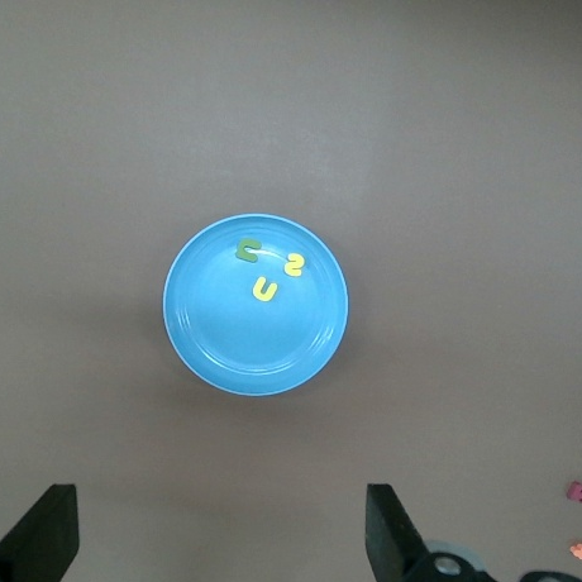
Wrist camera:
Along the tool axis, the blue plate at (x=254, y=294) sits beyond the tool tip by 38.2 cm.
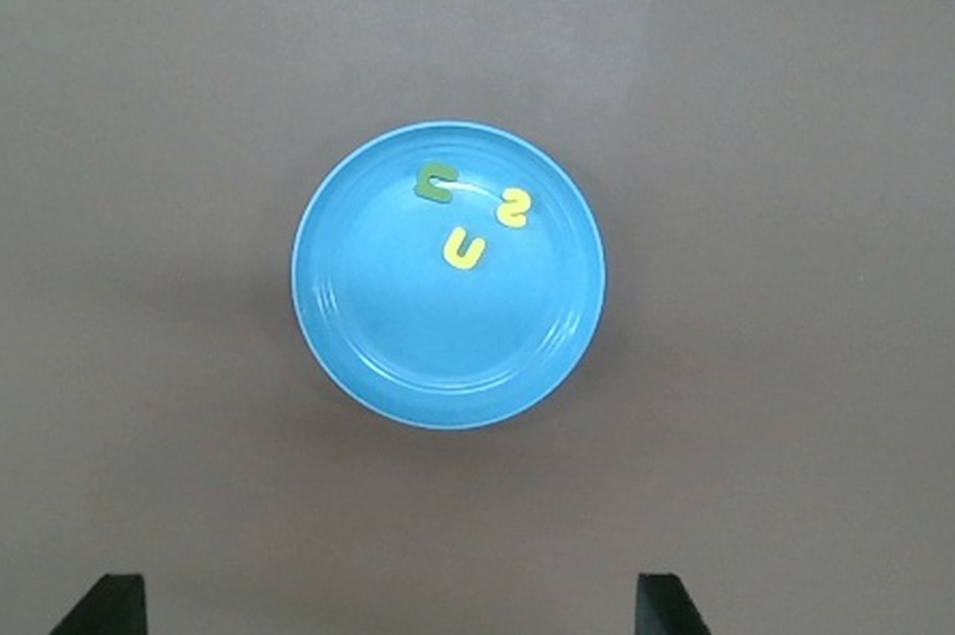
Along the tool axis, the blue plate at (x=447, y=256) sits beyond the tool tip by 38.2 cm.
